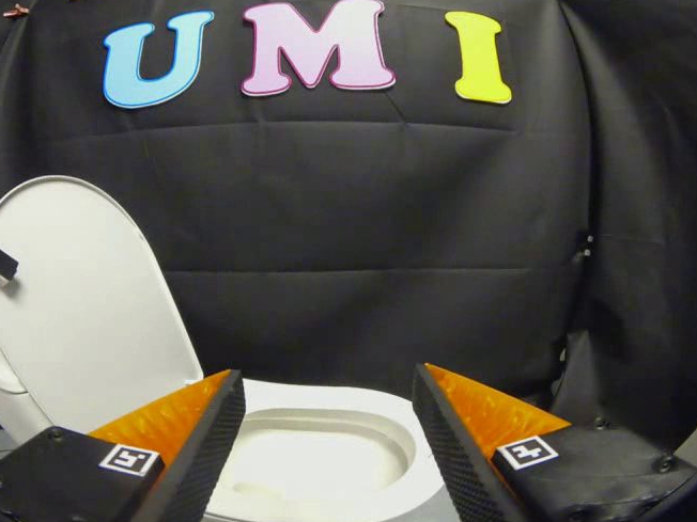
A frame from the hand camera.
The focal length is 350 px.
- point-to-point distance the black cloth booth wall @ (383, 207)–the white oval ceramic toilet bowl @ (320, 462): 24 inches
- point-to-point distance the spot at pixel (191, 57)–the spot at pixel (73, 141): 16 inches
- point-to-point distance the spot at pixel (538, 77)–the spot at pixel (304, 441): 44 inches
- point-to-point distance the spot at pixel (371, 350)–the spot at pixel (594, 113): 38 inches
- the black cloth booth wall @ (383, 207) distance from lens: 31 inches
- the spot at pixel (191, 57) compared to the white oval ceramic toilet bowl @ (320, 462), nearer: the white oval ceramic toilet bowl @ (320, 462)
